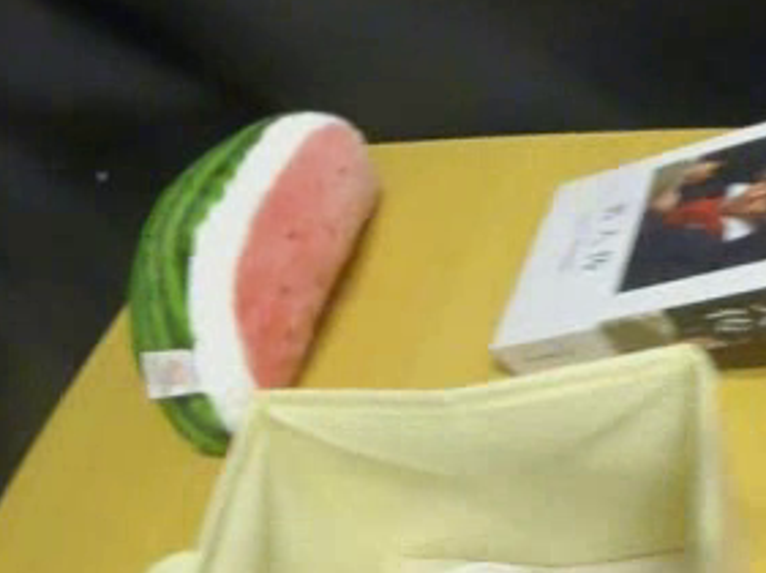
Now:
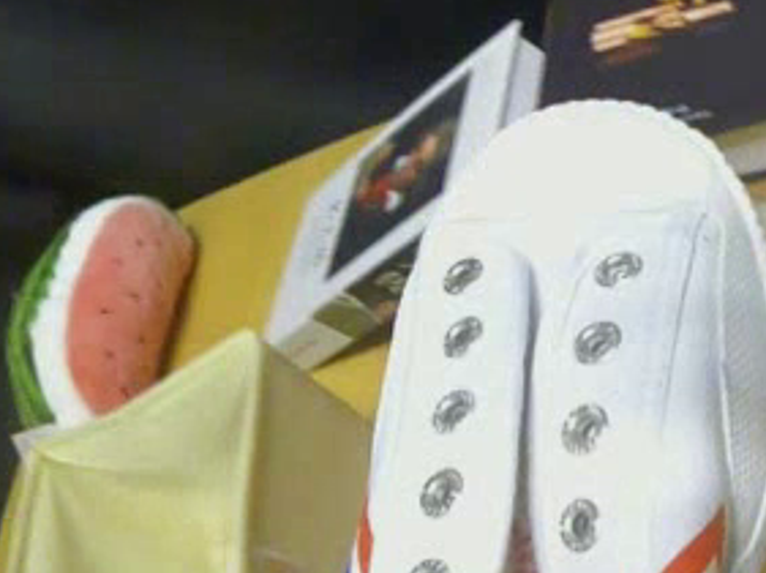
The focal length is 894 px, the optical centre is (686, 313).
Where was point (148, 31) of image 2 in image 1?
out of view
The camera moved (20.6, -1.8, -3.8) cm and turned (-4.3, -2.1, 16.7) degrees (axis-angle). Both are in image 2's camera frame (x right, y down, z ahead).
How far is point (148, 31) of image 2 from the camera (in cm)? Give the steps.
Same point in image 1: out of view, so can't triangulate
Estimated depth ≈ 72.7 cm
